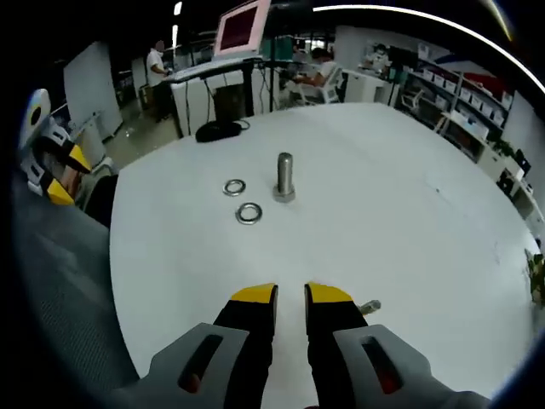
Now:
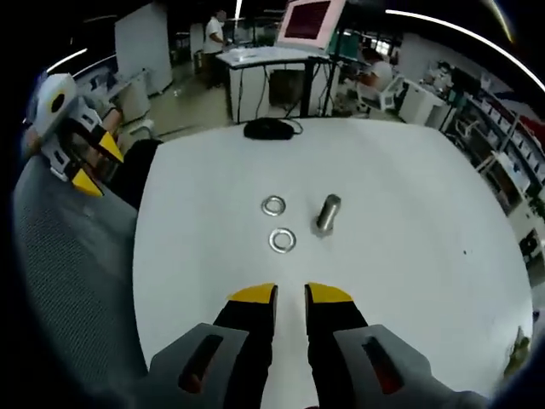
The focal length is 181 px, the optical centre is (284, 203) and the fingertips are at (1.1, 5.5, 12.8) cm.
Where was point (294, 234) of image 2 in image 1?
[259, 205]
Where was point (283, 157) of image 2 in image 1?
[235, 149]
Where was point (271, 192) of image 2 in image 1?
[230, 178]
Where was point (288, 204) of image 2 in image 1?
[246, 183]
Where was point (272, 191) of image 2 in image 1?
[231, 176]
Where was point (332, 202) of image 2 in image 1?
[284, 158]
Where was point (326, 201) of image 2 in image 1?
[278, 160]
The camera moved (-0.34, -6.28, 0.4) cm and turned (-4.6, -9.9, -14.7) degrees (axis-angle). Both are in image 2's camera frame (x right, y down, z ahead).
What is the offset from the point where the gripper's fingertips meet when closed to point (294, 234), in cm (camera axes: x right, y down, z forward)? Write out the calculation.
Same point in image 1: (259, 205)
Lens distortion: small
Corrected for the turn = (259, 205) rotated by (4.6, 9.9, 14.7) degrees = (292, 188)
Shift in y = 188 - 234 = -46 px
Pixels from centre = 188 - 203 = -15 px
Depth = (focal length * move down - pixels from centre * move ahead) / shift = (181 * (-6.28) - (-15) * 0.4) / (-46) = (-1136.68 - (-6)) / (-46) = -1130.68 / (-46) = 24.6 cm
Right of the camera = (x - centre x) * depth / focal length = (294 - 284) * 24.6 / 181 = 1.4 cm
Down from the camera = (y - centre y) * depth / focal length = (234 - 203) * 24.6 / 181 = 4.2 cm
From the fingertips = (right, down, depth) - fingertips = (1.4, 4.2, 24.6) - (1.1, 5.5, 12.8) = (0.3, -1.3, 11.8) cm
Between the fingers? no
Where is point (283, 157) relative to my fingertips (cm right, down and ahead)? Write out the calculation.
Same point in image 1: (235, 149)
Lens distortion: too large to triangulate
Depth by eye: about 34.6 cm
Right of the camera: about -0.4 cm
Down from the camera: about -9.1 cm
From the fingertips = (right, down, depth) - fingertips = (-0.4, -9.1, 34.6) - (1.1, 5.5, 12.8) = (-1.5, -14.6, 21.8) cm
Between the fingers? no
